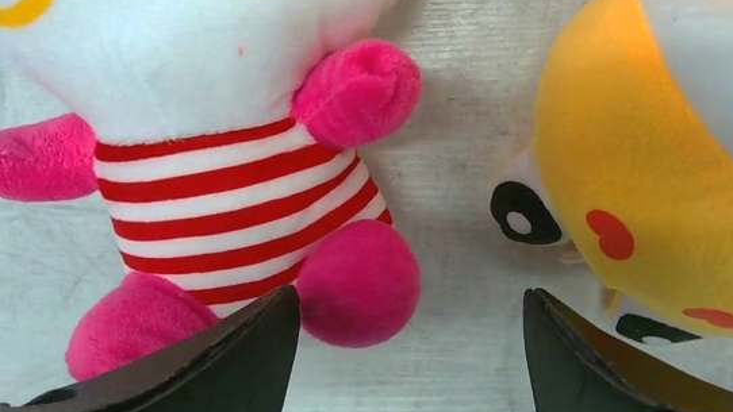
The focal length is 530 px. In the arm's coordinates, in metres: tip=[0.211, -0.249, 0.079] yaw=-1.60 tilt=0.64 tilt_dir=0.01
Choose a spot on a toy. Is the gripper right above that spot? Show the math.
Toy: at (695, 150)
Spot straight below the gripper: (414, 285)
Offset right in the picture ≈ 0.065 m
Offset up in the picture ≈ 0.044 m
Picture right, in the arm's axes = (cos(yaw), sin(yaw)) = (cos(-1.60), sin(-1.60)) = (-0.029, -1.000)
Picture up, in the arm's axes = (-sin(yaw), cos(yaw)) = (1.000, -0.029)
Move = offset right × picture right + offset up × picture up = 0.065 × (-0.029, -1.000) + 0.044 × (1.000, -0.029) = (0.042, -0.066) m
Goal = tip + move = (0.211, -0.249) + (0.042, -0.066) = (0.253, -0.315) m
Length of the move = √(0.042² + (-0.066)²) = 0.078 m
Lined up (within 0.02 m)? 0.078 ≥ 0.02, so no
